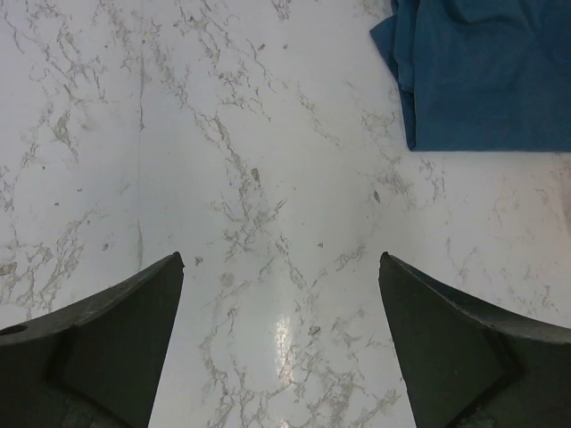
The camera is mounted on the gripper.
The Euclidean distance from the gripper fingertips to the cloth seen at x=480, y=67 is 38.8 cm.
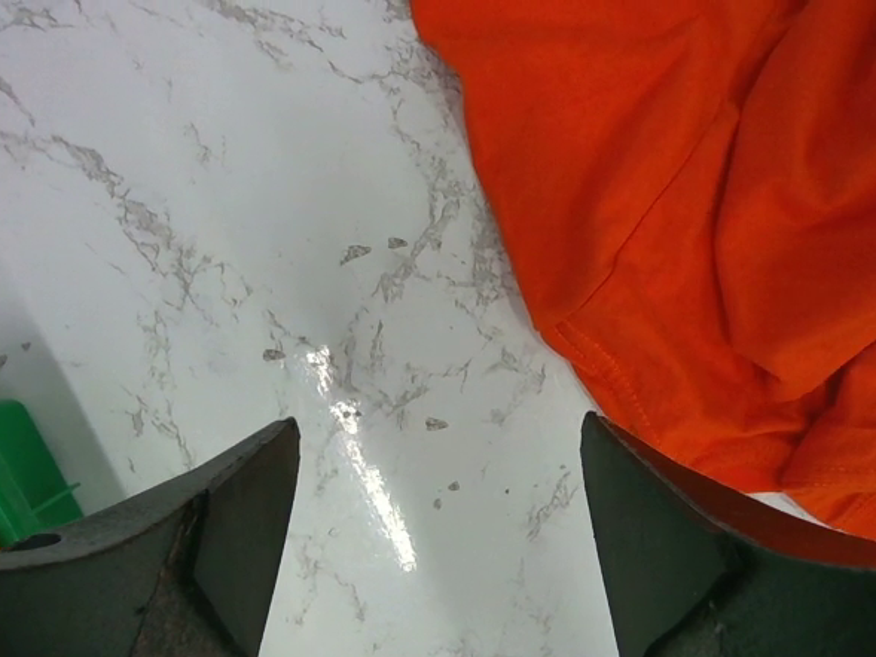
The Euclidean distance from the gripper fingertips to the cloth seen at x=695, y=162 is 20.6 cm.
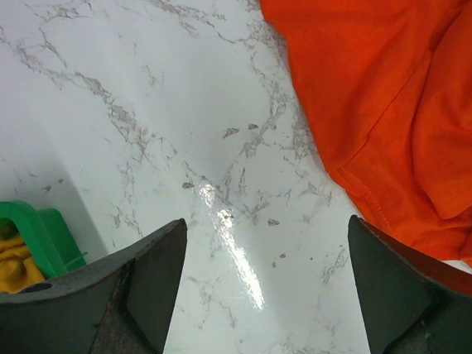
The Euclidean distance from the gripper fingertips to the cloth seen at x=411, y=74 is 22.0 cm.
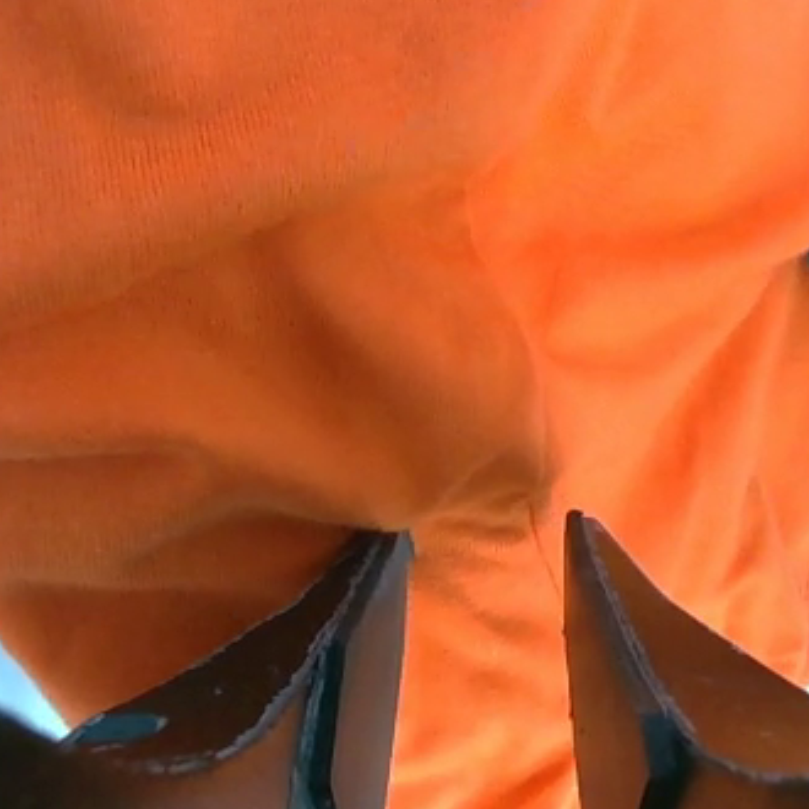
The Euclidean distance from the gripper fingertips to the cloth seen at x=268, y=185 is 6.9 cm.
